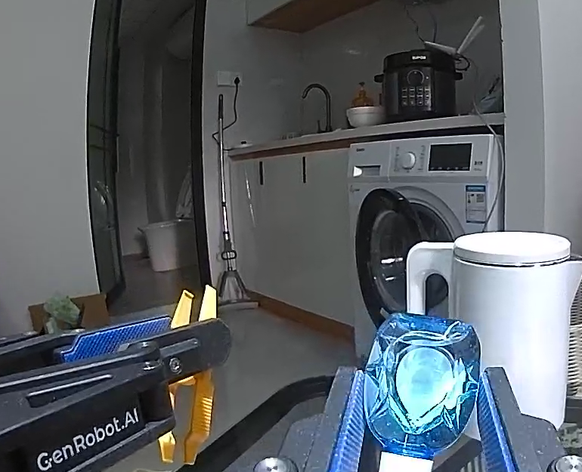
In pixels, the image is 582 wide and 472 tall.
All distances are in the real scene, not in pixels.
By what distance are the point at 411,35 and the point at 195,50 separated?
4.071ft

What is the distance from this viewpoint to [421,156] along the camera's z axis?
4.490 ft

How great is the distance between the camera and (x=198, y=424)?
17.9cm

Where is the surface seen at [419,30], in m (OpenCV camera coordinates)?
(0.562, -0.997, 2.014)

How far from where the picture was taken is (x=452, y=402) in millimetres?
106

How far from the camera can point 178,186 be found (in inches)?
153.74

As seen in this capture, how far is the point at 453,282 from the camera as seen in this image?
19.07 inches

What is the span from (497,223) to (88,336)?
1223mm

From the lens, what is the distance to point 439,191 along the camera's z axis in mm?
1312

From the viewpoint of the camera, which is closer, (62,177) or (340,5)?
(62,177)

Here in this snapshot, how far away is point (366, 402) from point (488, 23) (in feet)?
6.46

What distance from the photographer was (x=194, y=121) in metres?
2.58

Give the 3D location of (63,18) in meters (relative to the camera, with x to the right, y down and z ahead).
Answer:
(-0.985, -0.866, 1.584)

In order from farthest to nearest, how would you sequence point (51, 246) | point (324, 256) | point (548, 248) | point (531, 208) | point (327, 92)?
point (327, 92) > point (324, 256) > point (51, 246) > point (531, 208) > point (548, 248)

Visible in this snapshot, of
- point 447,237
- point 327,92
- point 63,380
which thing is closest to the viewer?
point 63,380

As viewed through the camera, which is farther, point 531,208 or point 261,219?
point 261,219

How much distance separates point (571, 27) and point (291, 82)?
1939 millimetres

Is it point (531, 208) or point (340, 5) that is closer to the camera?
point (531, 208)

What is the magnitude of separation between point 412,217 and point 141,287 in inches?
91.57

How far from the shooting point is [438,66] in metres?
1.49

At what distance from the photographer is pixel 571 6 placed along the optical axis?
1.12m

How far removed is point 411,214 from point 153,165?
2.87m

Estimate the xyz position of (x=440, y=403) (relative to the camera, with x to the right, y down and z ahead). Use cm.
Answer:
(3.6, 4.2, 10.6)
